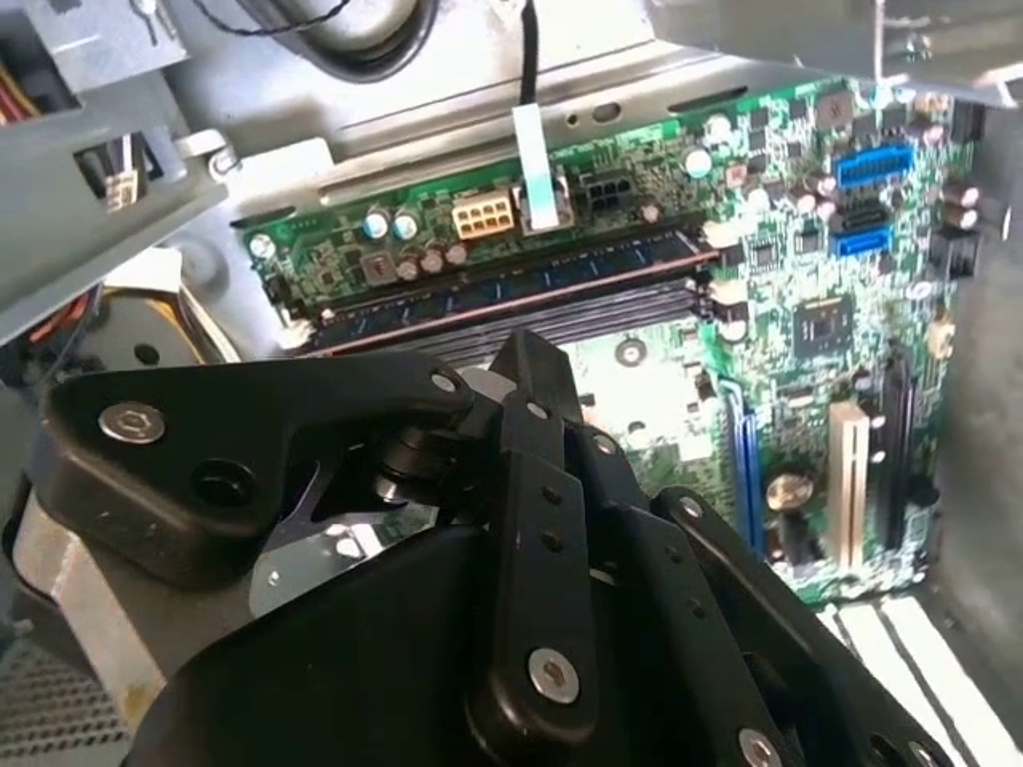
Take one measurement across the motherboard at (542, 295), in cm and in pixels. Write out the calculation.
Actual span ≈ 26.2 cm
Endpoints: (247, 248), (948, 360)
Apparent span = √((948 − 247)² + (360 − 248)²) = 710 px
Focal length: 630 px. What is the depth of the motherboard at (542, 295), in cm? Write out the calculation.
Depth = focal length × actual span / apparent span = 630 × 26.2 / 710 = 23.2 cm
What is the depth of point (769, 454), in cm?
26.4
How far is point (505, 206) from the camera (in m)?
0.202
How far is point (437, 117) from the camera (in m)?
0.210
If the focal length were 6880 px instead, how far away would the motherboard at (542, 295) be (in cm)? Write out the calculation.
Depth = focal length × actual span / apparent span = 6880 × 26.2 / 710 = 253.9 cm
